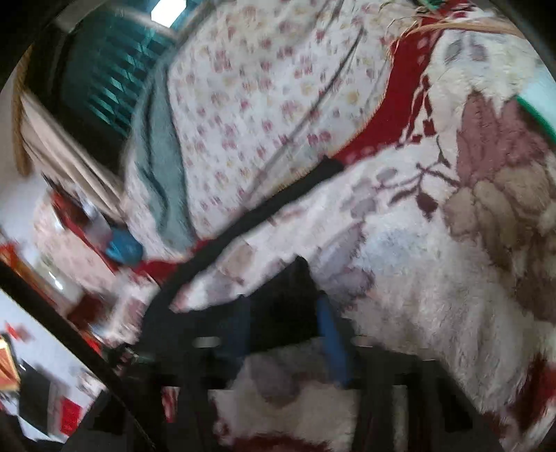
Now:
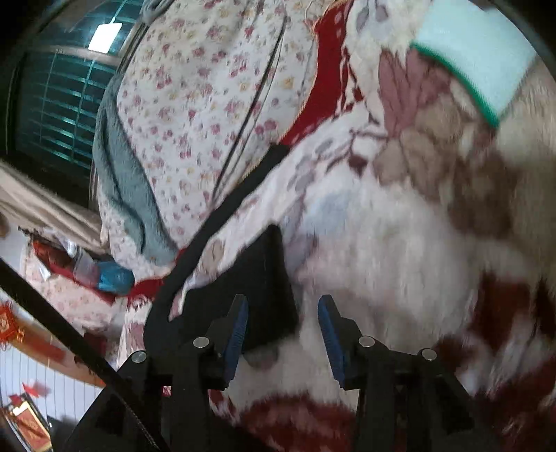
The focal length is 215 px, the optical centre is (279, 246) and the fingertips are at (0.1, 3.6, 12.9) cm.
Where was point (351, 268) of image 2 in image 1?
[408, 320]
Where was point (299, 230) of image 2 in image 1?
[354, 260]
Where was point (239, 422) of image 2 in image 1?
[229, 445]
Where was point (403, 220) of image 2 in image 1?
[470, 281]
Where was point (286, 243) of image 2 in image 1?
[337, 270]
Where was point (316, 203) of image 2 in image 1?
[377, 235]
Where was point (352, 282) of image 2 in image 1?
[408, 335]
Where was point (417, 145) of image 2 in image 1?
[493, 202]
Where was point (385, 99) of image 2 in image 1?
[463, 143]
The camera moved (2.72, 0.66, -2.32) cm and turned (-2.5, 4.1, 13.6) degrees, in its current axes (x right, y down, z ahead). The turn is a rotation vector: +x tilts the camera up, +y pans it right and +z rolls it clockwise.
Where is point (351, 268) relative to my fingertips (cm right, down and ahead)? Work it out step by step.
In image 1: (408, 320)
Lens distortion: too large to triangulate
Depth: about 12.8 cm
Right of the camera = (x - centre x) * depth / focal length = (351 - 279) * 12.8 / 215 = 4.3 cm
Down from the camera = (y - centre y) * depth / focal length = (268 - 246) * 12.8 / 215 = 1.3 cm
From the fingertips = (right, down, depth) - fingertips = (4.3, 1.3, 12.8) - (0.1, 3.6, 12.9) = (4.2, -2.3, -0.1) cm
Between the fingers? no
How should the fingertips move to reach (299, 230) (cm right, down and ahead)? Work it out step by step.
In image 1: (354, 260)
Lens distortion: too large to triangulate
Depth: about 17.5 cm
Right of the camera = (x - centre x) * depth / focal length = (299 - 279) * 17.5 / 215 = 1.6 cm
Down from the camera = (y - centre y) * depth / focal length = (230 - 246) * 17.5 / 215 = -1.3 cm
From the fingertips = (right, down, depth) - fingertips = (1.6, -1.3, 17.5) - (0.1, 3.6, 12.9) = (1.5, -4.9, 4.6) cm
Between the fingers? no
